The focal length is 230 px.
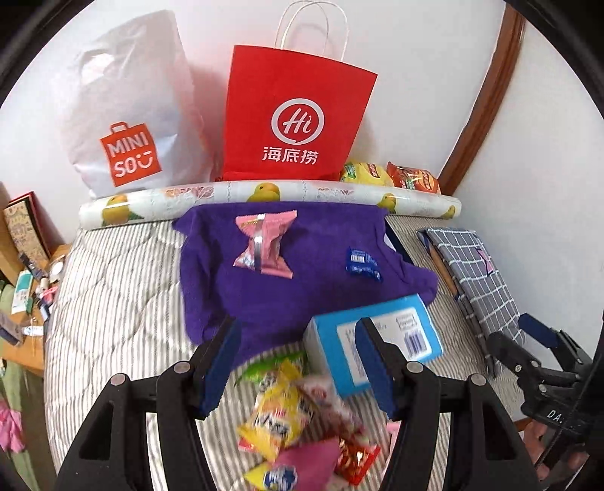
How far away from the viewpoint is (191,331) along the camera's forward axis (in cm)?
21.0

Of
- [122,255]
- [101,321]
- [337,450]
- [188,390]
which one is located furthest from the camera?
[122,255]

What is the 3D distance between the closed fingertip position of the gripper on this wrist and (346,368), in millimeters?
108

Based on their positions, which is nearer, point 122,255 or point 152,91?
point 152,91

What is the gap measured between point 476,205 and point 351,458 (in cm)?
76.4

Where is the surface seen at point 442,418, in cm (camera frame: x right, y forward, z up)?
(20.6, 22.7, -22.1)

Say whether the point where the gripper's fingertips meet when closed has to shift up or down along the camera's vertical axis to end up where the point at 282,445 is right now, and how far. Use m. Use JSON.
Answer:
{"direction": "down", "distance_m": 0.108}

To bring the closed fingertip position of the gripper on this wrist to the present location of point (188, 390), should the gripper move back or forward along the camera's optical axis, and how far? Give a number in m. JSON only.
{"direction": "back", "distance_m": 0.066}

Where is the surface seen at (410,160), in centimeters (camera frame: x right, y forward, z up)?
(33.4, 58.4, 30.4)

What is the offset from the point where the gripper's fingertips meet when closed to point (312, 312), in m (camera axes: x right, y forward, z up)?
(0.019, 0.159, -0.028)

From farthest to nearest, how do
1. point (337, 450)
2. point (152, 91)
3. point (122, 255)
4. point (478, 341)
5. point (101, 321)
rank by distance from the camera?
point (478, 341), point (122, 255), point (101, 321), point (152, 91), point (337, 450)

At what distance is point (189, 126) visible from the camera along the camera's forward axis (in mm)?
272

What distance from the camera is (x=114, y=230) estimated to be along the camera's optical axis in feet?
0.989

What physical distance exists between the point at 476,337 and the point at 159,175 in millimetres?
609

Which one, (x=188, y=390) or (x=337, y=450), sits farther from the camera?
(x=337, y=450)

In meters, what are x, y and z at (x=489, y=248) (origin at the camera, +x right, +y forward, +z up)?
(0.600, 0.541, 0.044)

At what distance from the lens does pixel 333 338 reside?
8.64 inches

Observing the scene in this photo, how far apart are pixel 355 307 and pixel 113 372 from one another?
1.077ft

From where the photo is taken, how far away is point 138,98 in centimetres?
18.5

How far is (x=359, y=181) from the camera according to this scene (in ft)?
1.546

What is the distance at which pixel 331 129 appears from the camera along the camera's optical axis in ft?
1.113

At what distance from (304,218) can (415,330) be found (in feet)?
0.814

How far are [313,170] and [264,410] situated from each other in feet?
1.251

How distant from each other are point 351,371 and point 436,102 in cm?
66.9

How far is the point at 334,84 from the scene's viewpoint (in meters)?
0.272

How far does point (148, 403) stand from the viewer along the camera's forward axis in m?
0.059
